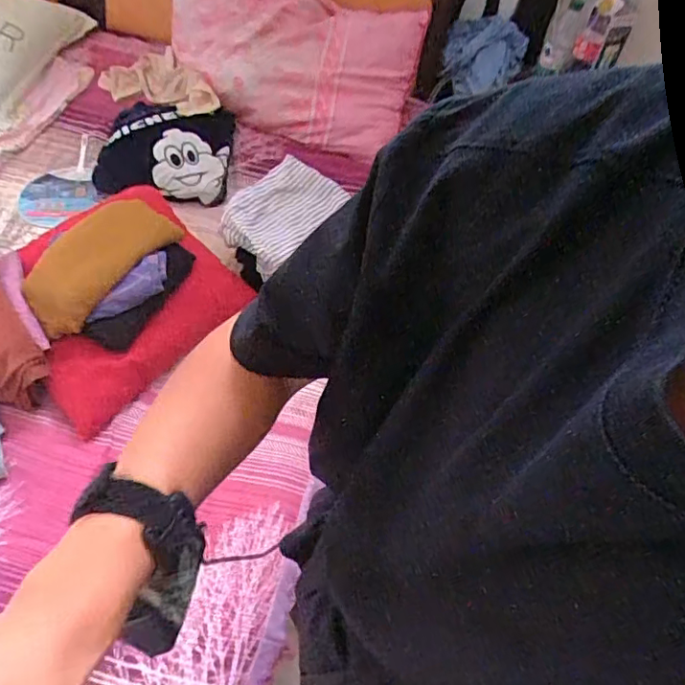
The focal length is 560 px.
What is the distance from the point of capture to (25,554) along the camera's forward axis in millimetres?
875

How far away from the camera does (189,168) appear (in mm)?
1271

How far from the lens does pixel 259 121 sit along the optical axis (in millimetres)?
1375

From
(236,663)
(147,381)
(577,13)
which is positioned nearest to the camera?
(236,663)

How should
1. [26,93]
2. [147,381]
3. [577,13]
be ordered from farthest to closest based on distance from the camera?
1. [26,93]
2. [577,13]
3. [147,381]

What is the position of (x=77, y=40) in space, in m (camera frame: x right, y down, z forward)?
(-0.706, -0.803, 1.508)

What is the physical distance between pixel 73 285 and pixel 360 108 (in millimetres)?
746

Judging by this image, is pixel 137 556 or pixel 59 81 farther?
pixel 59 81

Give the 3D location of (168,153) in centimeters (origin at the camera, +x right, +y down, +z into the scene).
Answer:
(-39.0, -42.1, 126.1)

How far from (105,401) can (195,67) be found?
844 mm

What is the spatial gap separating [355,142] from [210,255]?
0.463m

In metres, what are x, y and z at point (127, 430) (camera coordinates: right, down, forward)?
(-0.387, 0.159, 1.010)

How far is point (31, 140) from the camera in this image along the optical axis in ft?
4.614

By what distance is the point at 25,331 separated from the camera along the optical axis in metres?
0.984

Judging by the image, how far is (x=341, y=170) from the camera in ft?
4.478

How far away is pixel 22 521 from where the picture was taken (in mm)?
911

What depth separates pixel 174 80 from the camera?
53.86 inches

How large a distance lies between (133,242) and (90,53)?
2.480 feet

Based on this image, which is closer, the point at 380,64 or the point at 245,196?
the point at 245,196

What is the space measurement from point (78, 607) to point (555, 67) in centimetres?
143.6

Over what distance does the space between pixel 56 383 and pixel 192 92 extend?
2.473ft

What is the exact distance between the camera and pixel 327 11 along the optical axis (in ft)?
4.729

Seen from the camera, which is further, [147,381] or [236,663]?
[147,381]
